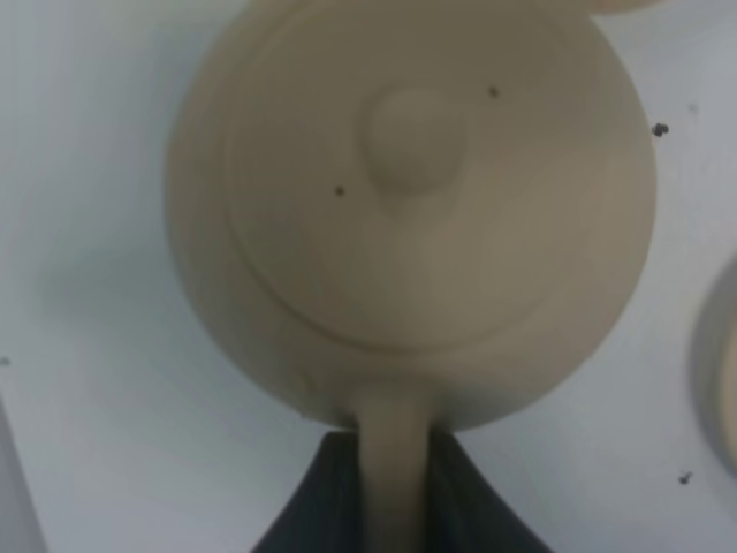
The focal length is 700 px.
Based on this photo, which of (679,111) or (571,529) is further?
(571,529)

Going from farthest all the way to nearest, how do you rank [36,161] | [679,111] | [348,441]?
[36,161] → [679,111] → [348,441]

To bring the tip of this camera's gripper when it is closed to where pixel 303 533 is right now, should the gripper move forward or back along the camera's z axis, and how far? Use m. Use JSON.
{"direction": "back", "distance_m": 0.036}

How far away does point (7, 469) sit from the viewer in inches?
11.12

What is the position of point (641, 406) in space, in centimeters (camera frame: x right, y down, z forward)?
(8.9, 4.2, 23.4)

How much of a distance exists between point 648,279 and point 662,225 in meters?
0.018

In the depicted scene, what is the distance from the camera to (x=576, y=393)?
0.784 ft

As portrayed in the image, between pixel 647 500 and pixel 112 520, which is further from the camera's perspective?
pixel 112 520

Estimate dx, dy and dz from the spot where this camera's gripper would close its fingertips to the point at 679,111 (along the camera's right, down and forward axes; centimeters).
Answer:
(8.6, -8.0, 8.3)

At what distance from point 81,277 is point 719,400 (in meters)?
0.226

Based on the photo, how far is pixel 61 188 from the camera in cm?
25.4

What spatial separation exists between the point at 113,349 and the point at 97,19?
0.119 meters

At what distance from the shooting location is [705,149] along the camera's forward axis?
0.208 meters

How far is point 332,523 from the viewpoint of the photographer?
0.089 metres

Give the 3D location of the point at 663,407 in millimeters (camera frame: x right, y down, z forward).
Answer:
(95, 42, 232)

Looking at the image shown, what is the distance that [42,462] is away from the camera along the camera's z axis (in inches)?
11.36

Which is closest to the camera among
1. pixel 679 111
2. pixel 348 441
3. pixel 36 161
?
pixel 348 441

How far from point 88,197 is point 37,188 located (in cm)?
1.9

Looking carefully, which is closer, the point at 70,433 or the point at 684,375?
the point at 684,375

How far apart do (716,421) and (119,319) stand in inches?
8.35

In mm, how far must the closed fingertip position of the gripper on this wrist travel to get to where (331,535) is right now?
38

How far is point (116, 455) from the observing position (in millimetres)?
283

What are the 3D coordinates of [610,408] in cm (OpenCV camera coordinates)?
(8.0, 4.3, 23.7)

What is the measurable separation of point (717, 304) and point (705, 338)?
0.45 inches

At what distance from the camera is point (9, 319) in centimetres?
27.2

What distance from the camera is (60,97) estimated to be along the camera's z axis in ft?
0.800

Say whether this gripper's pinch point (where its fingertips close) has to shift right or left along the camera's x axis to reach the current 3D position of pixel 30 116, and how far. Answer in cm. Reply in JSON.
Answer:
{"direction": "left", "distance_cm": 12.4}
